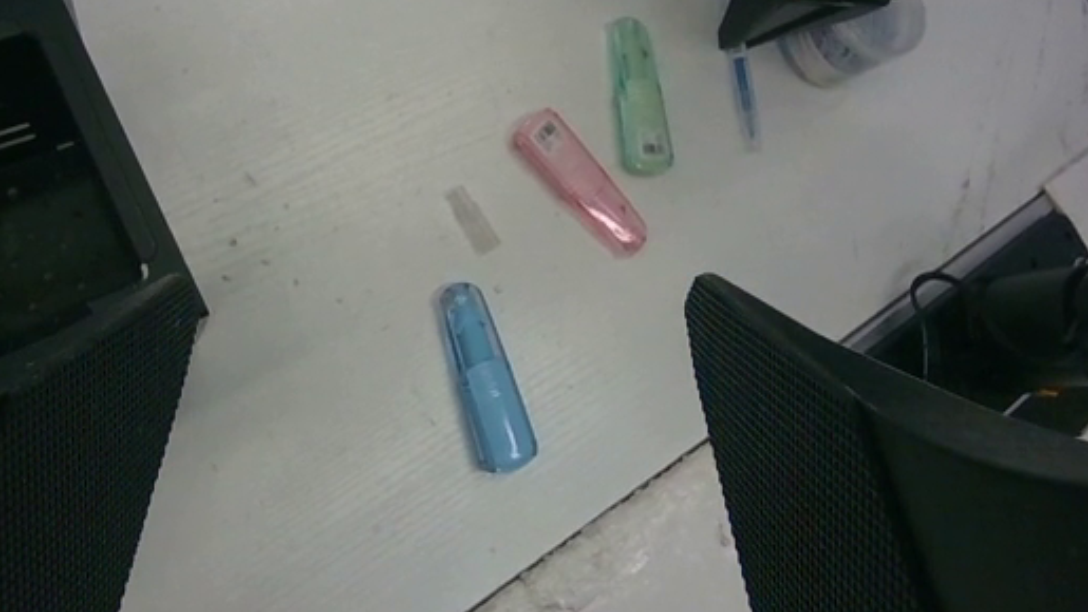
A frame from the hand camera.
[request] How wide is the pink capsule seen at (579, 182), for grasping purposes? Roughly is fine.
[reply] The real-world width of the pink capsule seen at (579, 182) is close to 1 inch.
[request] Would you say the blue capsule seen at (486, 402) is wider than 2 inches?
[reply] nope
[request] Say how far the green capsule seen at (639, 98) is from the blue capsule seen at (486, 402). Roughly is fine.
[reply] A string stretched from the green capsule seen at (639, 98) to the blue capsule seen at (486, 402) would measure 7 inches.
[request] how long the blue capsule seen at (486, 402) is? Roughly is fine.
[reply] Physically, the blue capsule seen at (486, 402) is about 3 inches in length.
